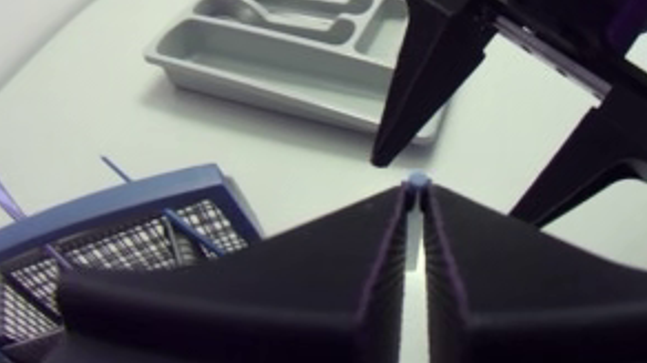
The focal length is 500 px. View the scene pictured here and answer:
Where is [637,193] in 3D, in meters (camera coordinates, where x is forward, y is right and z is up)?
(0.436, 0.309, -0.026)

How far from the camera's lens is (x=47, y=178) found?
54.8 centimetres

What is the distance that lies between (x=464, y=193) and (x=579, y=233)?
0.118 m

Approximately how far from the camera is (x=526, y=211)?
180 mm

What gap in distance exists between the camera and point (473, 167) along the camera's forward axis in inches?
19.31

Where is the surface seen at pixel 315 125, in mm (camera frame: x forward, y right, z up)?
(552, -9, 62)

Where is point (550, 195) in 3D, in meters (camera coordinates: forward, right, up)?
(0.172, 0.083, -0.008)

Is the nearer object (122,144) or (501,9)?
(501,9)

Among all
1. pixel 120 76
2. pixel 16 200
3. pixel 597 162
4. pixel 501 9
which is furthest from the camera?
pixel 120 76

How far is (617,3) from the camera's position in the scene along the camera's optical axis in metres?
0.153

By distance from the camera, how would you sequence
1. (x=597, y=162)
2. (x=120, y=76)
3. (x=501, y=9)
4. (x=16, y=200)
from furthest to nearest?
(x=120, y=76)
(x=16, y=200)
(x=501, y=9)
(x=597, y=162)

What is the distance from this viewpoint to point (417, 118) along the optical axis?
225mm

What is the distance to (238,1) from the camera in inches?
25.17

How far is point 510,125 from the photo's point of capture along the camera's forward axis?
1.692ft

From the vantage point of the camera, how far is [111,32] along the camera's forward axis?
2.346 feet

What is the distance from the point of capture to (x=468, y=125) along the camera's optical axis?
1.718 ft

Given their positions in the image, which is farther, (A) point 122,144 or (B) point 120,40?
(B) point 120,40

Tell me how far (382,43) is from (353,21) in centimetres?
5.0

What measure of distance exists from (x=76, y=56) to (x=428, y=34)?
654mm

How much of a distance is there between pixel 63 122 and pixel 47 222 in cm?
43.2

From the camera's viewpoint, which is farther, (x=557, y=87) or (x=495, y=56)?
(x=495, y=56)

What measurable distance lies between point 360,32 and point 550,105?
0.786 feet

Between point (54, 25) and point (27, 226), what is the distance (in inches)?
25.90
